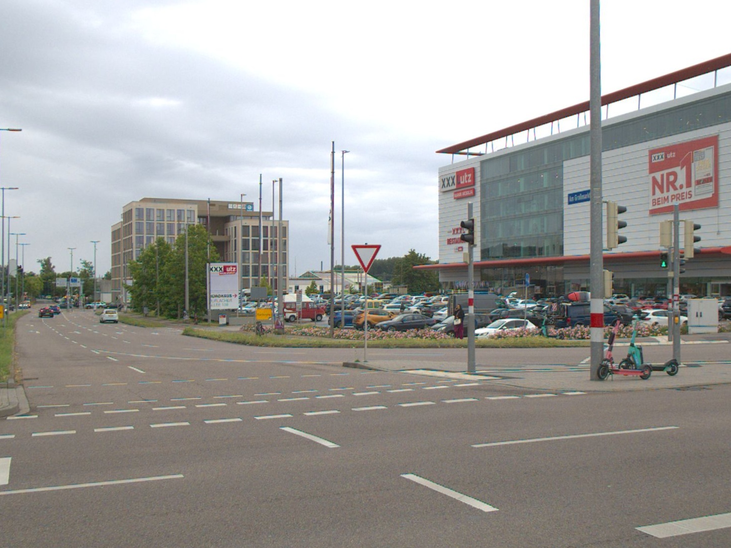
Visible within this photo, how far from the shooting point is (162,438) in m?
9.81

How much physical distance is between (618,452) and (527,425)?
201 centimetres

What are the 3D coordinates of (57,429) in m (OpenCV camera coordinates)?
(-4.17, 2.01, 11.00)

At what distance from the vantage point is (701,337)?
30.3m

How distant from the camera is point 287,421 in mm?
10907

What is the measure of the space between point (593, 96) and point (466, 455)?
8974 mm

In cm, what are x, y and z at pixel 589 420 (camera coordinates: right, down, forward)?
(277, 173, 997)

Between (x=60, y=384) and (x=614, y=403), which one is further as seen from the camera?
(x=60, y=384)

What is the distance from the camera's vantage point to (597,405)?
446 inches

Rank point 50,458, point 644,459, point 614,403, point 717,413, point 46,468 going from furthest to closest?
point 614,403 → point 717,413 → point 50,458 → point 46,468 → point 644,459

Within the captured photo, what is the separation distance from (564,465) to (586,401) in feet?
15.9

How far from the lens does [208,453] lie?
8.64m

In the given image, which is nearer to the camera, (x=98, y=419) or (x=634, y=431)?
(x=634, y=431)

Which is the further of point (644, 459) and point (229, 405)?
point (229, 405)

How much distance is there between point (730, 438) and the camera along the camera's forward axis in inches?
332

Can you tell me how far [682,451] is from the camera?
776cm

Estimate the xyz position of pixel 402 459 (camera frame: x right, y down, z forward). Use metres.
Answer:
(0.37, 1.74, 7.95)

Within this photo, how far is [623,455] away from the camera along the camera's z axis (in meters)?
7.65

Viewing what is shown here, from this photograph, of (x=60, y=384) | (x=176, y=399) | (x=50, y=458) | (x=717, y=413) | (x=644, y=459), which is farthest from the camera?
(x=60, y=384)

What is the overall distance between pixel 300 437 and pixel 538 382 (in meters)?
6.35

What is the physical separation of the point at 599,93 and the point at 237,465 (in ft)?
33.5

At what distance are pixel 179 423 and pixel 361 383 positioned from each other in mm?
5541

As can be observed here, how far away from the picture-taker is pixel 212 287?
77.5 m
